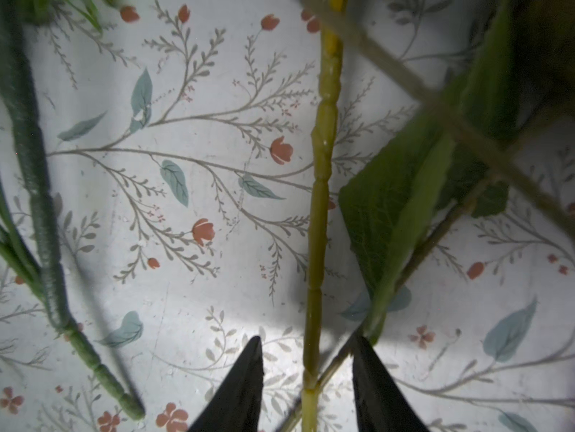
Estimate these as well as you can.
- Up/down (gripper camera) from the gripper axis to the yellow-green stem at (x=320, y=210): up
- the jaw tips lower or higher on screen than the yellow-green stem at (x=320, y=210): lower
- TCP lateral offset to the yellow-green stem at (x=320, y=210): 0.7 centimetres right
